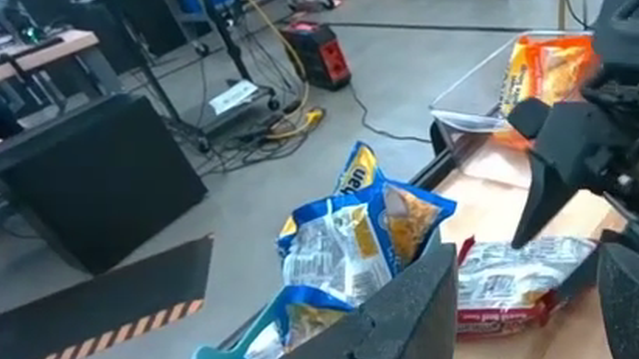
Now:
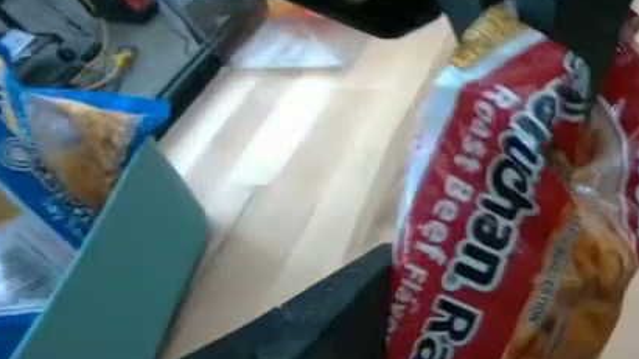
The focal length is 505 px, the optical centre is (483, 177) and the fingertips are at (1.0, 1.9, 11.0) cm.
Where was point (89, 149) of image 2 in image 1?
[409, 222]
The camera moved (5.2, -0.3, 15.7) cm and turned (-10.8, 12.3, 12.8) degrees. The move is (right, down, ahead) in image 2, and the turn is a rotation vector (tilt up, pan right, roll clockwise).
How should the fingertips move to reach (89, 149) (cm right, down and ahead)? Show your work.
In image 1: (409, 222)
Lens distortion: small
With the camera's turn undone = (409, 222) rotated by (10.8, -12.3, -12.8) degrees = (296, 156)
Parallax in x = 296 - 89 = 207 px
Pixels from centre = 296 - 483 = -187 px
Depth = (focal length × move right - pixels from centre × move ahead) / parallax = (505 × 5.2 - (-187) × 15.7) / 207 = (2626 - (-2935.9)) / 207 = 5561.9 / 207 = 26.9 cm
Right of the camera ≈ -21.3 cm
Down from the camera ≈ -1.5 cm
Offset = (right, down, depth) - fingertips = (-21.3, -1.5, 26.9) - (1.0, 1.9, 11.0) = (-22.3, -3.4, 15.9) cm
Between the fingers? no
